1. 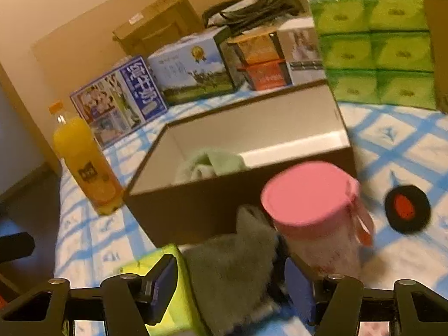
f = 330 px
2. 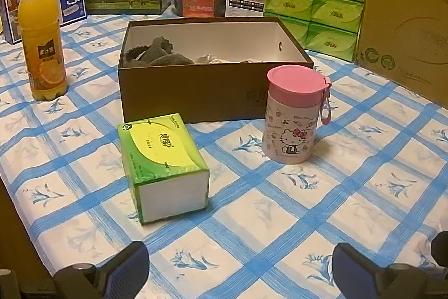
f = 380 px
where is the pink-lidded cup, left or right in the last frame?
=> Right.
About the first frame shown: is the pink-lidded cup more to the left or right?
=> Right.
